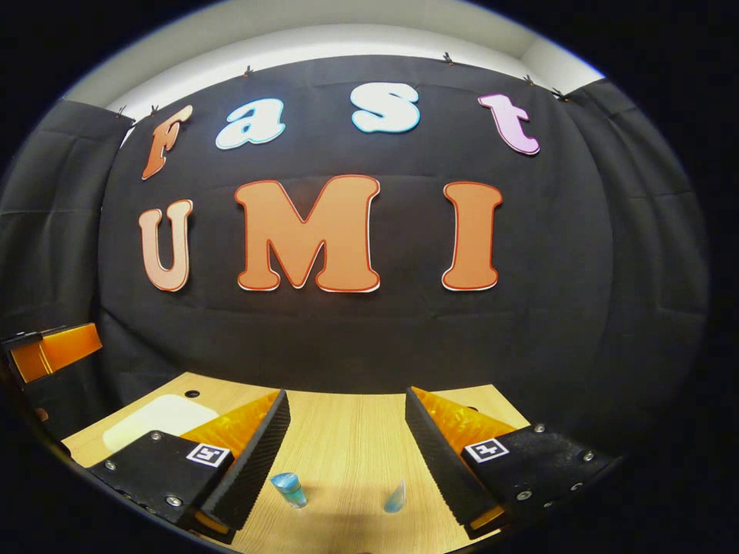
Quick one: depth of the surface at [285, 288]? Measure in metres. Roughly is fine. 0.57 metres
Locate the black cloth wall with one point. [339, 338]
